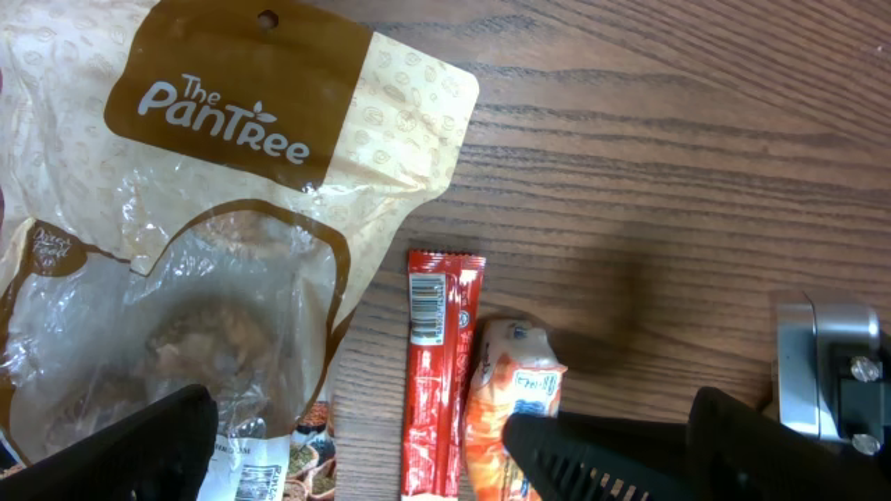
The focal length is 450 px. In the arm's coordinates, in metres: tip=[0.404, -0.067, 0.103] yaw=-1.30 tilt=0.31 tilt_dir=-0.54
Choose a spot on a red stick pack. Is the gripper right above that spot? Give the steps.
Red stick pack: pixel (443, 273)
Spot straight below the gripper: (387, 269)
Gap right in the image ~ 0.023 m
Gap up in the image ~ -0.001 m
Image right, in the arm's axes = (cos(yaw), sin(yaw)) = (cos(-1.30), sin(-1.30)) = (0.267, -0.964)
Image up, in the arm's axes = (-sin(yaw), cos(yaw)) = (0.964, 0.267)
Move = gap right * image right + gap up * image up = 0.023 * (0.267, -0.964) + (-0.001) * (0.964, 0.267) = (0.005, -0.022) m
New position = tip + move = (0.404, -0.067) + (0.005, -0.022) = (0.409, -0.089) m
Distance to move = sqrt(0.005**2 + (-0.022)**2) = 0.023 m
Lined up (within 0.02 m)? 0.023 >= 0.02, so no
